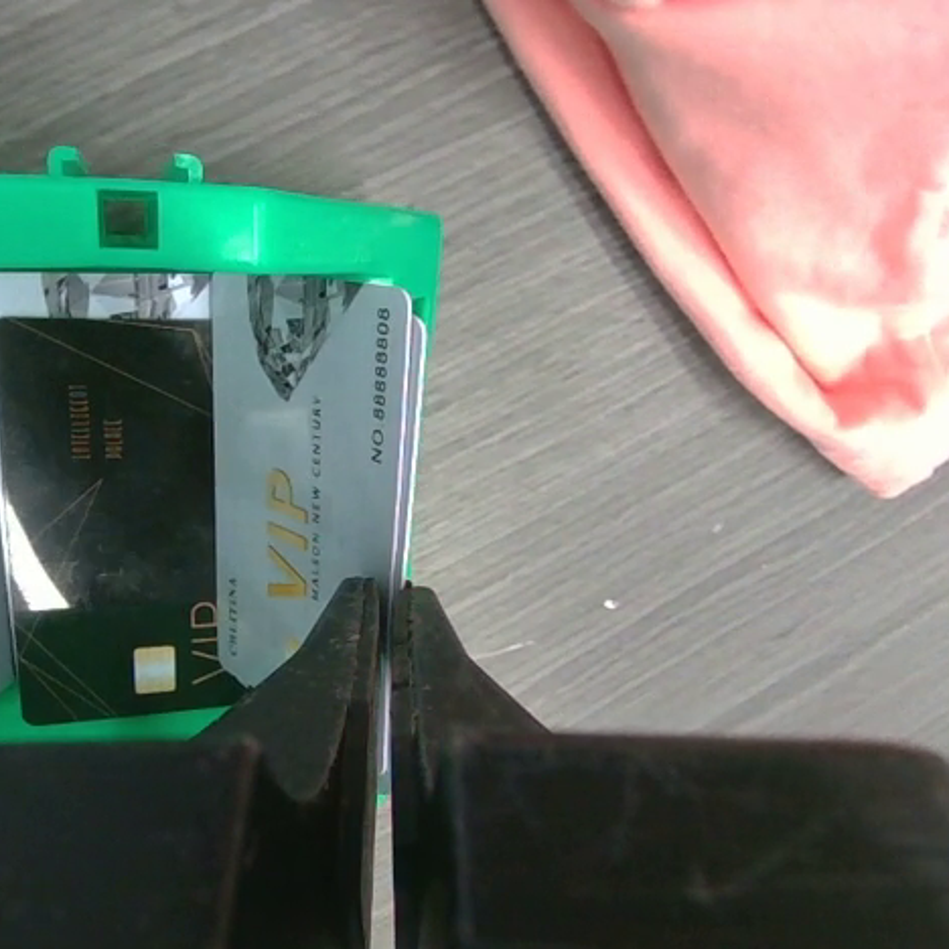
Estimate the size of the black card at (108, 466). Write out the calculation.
True size ≈ 7.8 cm
Endpoints: (95, 320), (132, 714)
Apparent size = √((132 − 95)² + (714 − 320)²) = 396 px
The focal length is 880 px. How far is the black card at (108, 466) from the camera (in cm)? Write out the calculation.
Distance from the camera = focal length × true size ÷ apparent size = 880 × 7.8 ÷ 396 = 17.3 cm
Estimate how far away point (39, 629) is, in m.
0.168
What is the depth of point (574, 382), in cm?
21.4
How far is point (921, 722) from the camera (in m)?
0.287
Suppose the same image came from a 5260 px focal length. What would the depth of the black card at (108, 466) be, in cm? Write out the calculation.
Distance from the camera = focal length × true size ÷ apparent size = 5260 × 7.8 ÷ 396 = 103.6 cm
